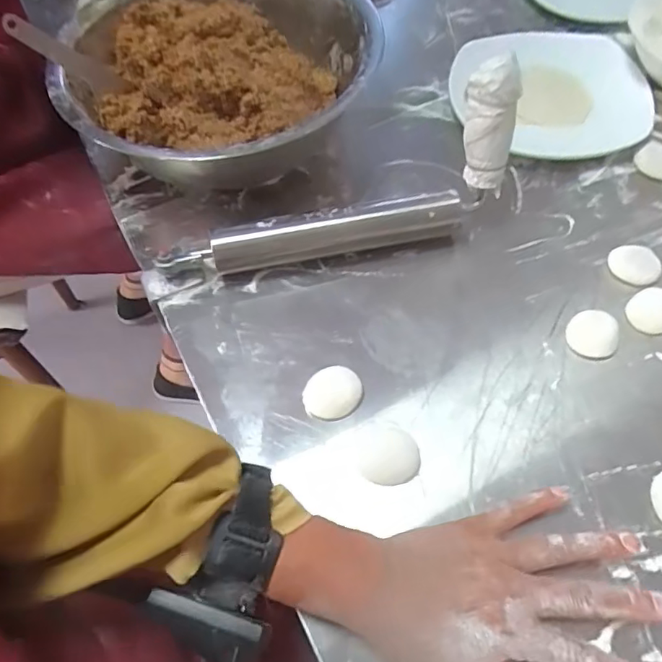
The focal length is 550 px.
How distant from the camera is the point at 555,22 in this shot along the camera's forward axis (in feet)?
2.03

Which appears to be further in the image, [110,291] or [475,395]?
[110,291]

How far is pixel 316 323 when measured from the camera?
442 mm

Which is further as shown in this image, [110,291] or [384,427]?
[110,291]

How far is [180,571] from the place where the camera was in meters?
0.27

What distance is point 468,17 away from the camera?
0.66 m

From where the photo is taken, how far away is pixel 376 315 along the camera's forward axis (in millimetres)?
445

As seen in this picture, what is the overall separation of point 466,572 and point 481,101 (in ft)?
1.04

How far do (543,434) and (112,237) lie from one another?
55.5cm

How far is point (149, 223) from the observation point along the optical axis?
516 millimetres

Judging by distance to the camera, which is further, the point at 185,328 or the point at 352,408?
the point at 185,328

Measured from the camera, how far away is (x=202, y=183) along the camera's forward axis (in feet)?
1.68

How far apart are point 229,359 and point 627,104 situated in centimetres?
42.9

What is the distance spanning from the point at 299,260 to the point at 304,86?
0.19 meters

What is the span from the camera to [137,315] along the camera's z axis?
1.22 metres

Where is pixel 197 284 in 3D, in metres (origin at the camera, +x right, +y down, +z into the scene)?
(-0.113, -0.039, 0.462)

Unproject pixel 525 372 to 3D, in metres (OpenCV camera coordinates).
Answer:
(0.141, 0.031, 0.406)

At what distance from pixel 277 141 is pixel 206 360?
0.18 metres

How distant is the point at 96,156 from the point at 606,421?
51.4 cm

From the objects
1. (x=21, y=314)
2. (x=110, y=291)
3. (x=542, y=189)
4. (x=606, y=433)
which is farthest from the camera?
(x=110, y=291)

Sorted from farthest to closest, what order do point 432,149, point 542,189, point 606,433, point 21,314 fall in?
point 21,314, point 432,149, point 542,189, point 606,433

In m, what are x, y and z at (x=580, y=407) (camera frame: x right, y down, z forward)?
(0.177, 0.055, 0.395)

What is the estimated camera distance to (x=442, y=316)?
44.0 cm
